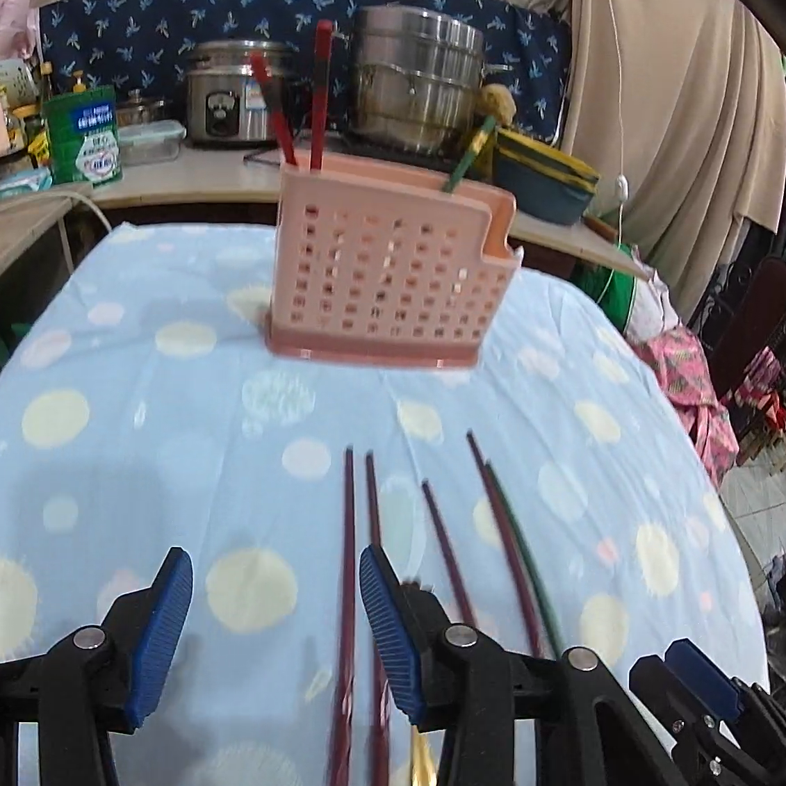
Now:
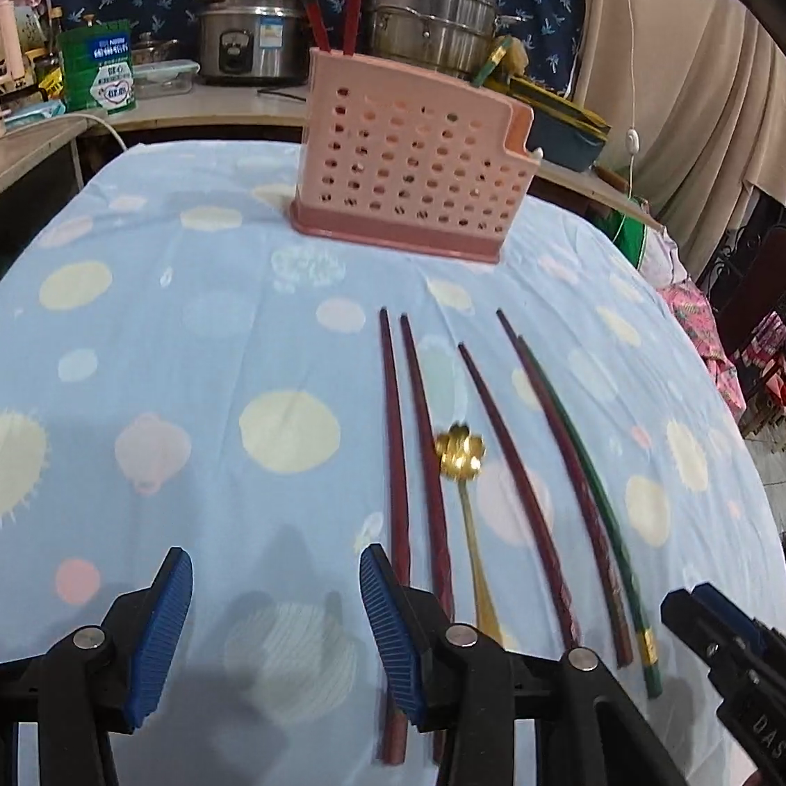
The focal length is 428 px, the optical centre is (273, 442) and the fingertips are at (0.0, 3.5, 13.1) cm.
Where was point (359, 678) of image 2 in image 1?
out of view
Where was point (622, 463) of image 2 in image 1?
[581, 585]
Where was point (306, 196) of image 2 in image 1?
[278, 316]
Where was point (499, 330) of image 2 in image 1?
[467, 457]
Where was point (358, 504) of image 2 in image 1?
[310, 658]
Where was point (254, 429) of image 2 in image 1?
[219, 588]
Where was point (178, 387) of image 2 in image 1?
[150, 544]
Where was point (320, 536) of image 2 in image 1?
[274, 687]
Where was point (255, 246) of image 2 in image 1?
[227, 374]
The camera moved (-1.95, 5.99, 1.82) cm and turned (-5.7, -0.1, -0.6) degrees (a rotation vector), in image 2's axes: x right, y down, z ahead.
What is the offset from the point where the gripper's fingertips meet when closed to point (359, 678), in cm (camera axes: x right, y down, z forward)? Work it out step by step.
In image 1: out of view, so can't triangulate
Depth ≈ 13.8 cm
Right of the camera ≈ 3.1 cm
Down from the camera ≈ 8.7 cm
Offset = (right, down, depth) − fingertips = (3.1, 8.7, 13.8) − (0.0, 3.5, 13.1) = (3.1, 5.2, 0.7) cm
If I closed now, would that point be between the fingertips? no
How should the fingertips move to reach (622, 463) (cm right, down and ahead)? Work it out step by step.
In image 1: (581, 585)
Lens distortion: too large to triangulate
Depth ≈ 19.9 cm
Right of the camera ≈ 21.5 cm
Down from the camera ≈ 1.3 cm
Offset = (right, down, depth) − fingertips = (21.5, 1.3, 19.9) − (0.0, 3.5, 13.1) = (21.5, -2.2, 6.8) cm
If I closed now, would that point be between the fingertips? no
